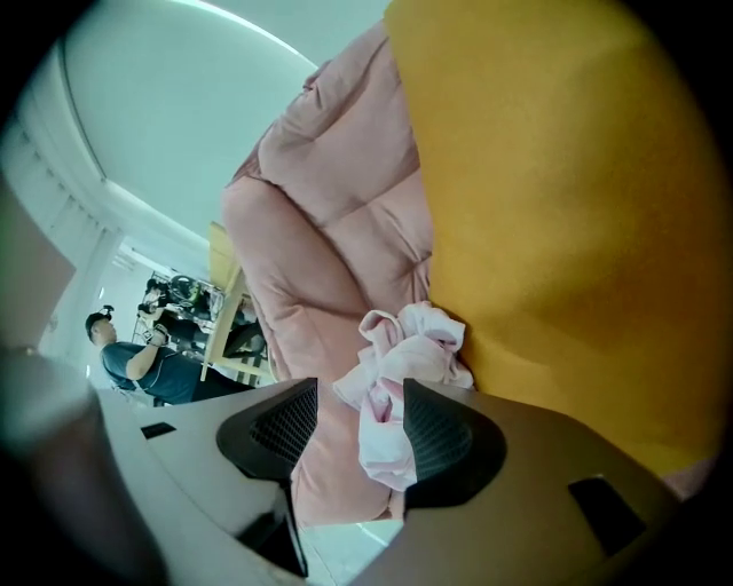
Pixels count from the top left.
Looking through the camera, the point at column 388, row 319 is about twenty-five centimetres away.
Looking through the camera, the point at column 284, row 349 is about twenty-eight centimetres away.
Looking through the camera, the point at column 477, row 321 is about seventeen centimetres away.
Looking through the camera, the point at column 304, row 219 is about thirty-two centimetres away.
Looking through the camera, the point at column 477, row 216 is about thirteen centimetres away.
